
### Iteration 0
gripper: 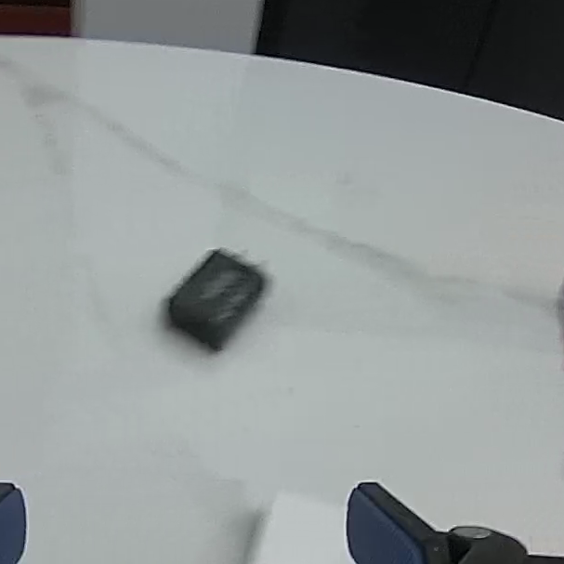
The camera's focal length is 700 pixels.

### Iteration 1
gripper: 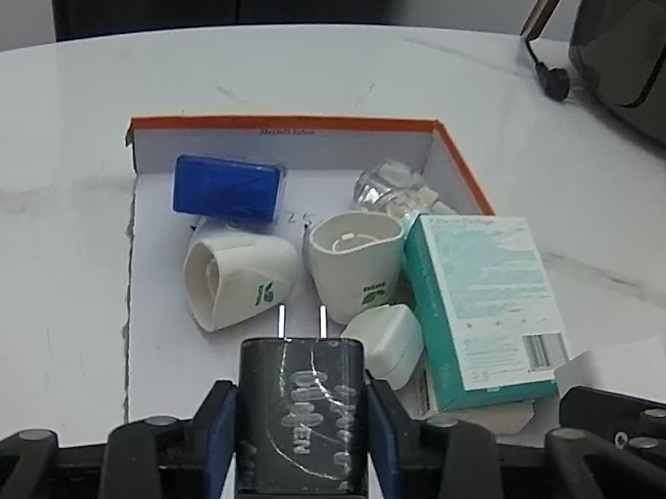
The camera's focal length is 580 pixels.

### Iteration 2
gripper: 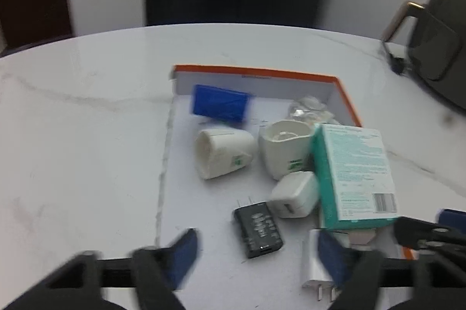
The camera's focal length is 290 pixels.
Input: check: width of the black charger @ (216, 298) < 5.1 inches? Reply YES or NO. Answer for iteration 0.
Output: YES
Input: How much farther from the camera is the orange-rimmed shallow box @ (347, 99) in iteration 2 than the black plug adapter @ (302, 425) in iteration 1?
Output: 8.7 inches
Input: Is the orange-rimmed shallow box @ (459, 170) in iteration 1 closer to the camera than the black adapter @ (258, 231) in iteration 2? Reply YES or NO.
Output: NO
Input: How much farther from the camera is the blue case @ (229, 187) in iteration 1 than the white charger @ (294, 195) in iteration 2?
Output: 2.4 inches
